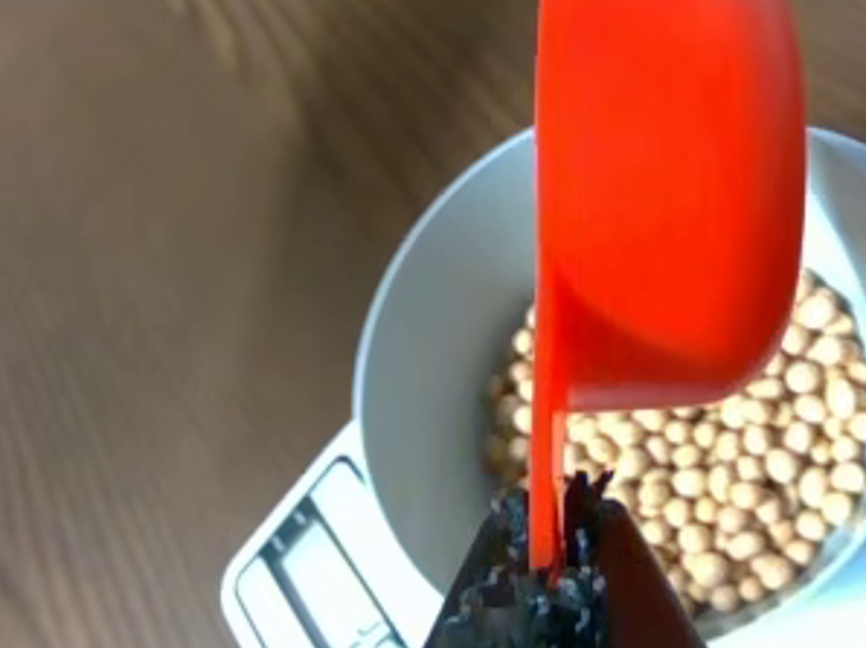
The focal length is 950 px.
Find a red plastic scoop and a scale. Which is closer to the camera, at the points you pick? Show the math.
Red plastic scoop: at (669, 68), depth ≈ 9.9 cm
Scale: at (326, 600), depth ≈ 26.4 cm
Compare the depths: 9.9 < 26.4
Answer: red plastic scoop
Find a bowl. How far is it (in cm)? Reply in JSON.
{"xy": [451, 300], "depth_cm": 22.9}
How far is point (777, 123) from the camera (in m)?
0.100
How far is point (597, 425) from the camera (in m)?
0.216
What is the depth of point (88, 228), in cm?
41.0
